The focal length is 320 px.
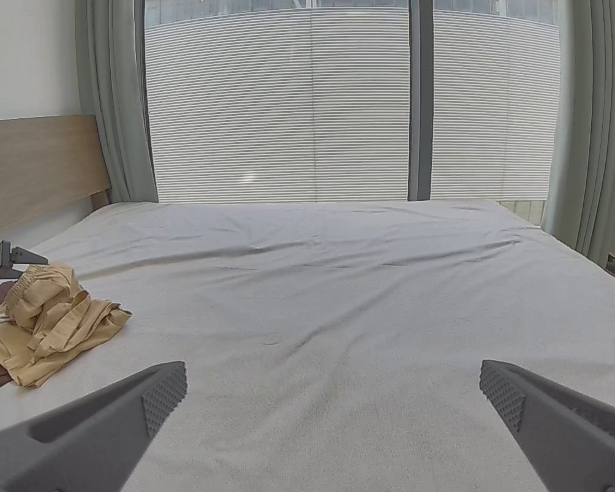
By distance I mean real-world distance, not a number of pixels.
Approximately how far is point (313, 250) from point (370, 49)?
1.058 metres

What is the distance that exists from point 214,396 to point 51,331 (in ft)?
1.114

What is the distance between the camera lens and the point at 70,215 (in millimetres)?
1338

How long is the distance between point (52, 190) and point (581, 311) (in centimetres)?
183.4

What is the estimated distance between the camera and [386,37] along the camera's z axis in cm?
129.6

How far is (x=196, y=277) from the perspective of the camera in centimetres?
81.4

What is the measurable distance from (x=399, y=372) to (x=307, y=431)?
0.559 ft

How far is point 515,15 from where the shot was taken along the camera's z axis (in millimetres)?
1086

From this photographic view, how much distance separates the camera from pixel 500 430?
13.67 inches

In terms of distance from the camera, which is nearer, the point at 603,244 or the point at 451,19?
the point at 451,19

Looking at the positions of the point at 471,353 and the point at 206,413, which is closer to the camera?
the point at 206,413

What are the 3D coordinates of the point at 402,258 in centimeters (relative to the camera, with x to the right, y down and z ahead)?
(26.1, 3.9, 85.9)

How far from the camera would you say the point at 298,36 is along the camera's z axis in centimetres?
133.0

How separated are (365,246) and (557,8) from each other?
1.582 metres

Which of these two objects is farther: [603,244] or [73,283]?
[603,244]

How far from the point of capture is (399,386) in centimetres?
45.5

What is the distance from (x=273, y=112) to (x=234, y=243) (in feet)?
2.591

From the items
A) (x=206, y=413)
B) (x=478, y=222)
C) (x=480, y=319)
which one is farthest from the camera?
(x=478, y=222)

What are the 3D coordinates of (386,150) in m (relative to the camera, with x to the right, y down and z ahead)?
(0.390, -0.471, 1.501)

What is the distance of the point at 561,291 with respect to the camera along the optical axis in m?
0.614

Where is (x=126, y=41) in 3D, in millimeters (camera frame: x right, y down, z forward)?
(-893, -946, 1224)

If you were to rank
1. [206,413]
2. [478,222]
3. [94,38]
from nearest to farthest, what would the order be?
[206,413] < [478,222] < [94,38]

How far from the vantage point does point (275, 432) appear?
0.401m
